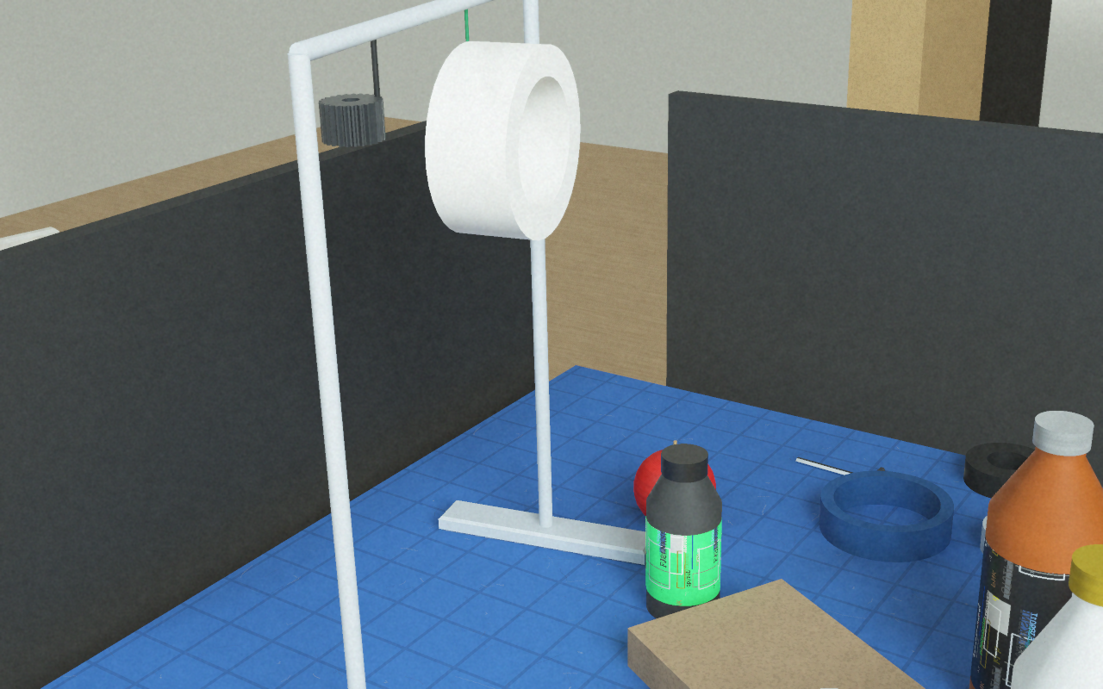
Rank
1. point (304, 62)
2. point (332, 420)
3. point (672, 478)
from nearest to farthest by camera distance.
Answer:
point (304, 62) < point (332, 420) < point (672, 478)

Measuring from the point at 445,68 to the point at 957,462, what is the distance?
57.4 cm

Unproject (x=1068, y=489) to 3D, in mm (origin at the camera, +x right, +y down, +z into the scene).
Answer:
(276, 78, 729)

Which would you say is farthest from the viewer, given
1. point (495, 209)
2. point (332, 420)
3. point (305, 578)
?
point (305, 578)

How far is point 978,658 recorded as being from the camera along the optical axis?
787 millimetres

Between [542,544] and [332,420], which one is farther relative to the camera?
[542,544]

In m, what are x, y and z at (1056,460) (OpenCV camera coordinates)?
(0.271, 0.062, 0.732)

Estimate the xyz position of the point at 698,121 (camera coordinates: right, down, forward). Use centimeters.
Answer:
(14.8, -22.4, 137.4)

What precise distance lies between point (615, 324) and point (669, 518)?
3.225 m

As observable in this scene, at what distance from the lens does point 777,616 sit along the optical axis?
0.845 metres

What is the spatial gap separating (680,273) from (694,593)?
612 millimetres

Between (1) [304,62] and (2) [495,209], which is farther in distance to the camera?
(2) [495,209]

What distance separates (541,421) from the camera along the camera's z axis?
96.0cm

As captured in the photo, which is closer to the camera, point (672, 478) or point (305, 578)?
point (672, 478)

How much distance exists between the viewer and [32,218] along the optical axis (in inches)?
209.63

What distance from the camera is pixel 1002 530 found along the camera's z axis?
0.746 metres

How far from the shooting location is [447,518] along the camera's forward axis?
3.311 ft

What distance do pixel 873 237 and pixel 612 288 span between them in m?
3.075

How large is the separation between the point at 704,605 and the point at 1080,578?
323 mm

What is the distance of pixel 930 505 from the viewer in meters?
1.008

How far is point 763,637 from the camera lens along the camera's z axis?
824mm

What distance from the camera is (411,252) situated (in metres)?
1.135

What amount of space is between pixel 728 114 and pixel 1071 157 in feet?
1.085
